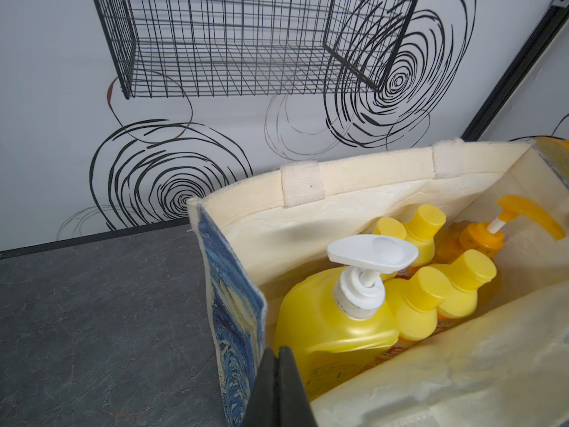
After mirroring the image horizontally, which of the two has the smaller x coordinate, the white pump or the yellow pump bottle near (467, 235)?
=> the yellow pump bottle
Suppose a calibration error shifted a marker from the white pump to the yellow pump bottle near (467, 235). In which direction is the shift, left or right?
=> right
Which side should I shove the bag near (508, 373) from, right or left, so it slides out of the frame across the more distant side edge?
=> right
Want the bag near (508, 373) farther from the image centre? Push it from which side, right or left?
=> left
